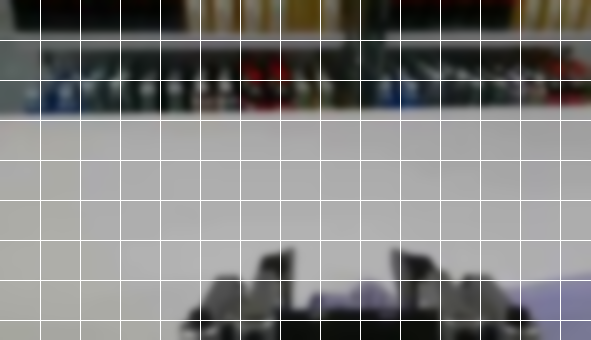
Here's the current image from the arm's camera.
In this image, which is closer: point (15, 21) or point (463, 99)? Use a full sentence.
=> Between point (15, 21) and point (463, 99), the one that comes first in depth is point (15, 21).
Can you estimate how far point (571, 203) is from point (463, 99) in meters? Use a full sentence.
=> The Euclidean distance from point (463, 99) to point (571, 203) measures 1.14m.
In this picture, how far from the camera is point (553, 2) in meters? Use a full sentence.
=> In this image, the depth of point (553, 2) is roughly 1.39m.
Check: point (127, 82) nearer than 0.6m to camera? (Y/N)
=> N.
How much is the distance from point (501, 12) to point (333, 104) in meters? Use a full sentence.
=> Point (501, 12) and point (333, 104) are 0.58m apart.
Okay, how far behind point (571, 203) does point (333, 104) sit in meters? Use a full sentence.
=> Seen from the camera, point (333, 104) lies further off than point (571, 203) by about 1.03m.
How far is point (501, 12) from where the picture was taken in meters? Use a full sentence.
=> Along the camera's viewing axis, point (501, 12) is 1.41m out.
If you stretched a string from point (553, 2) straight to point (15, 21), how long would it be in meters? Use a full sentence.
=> Between point (553, 2) and point (15, 21), the distance is 1.50m.
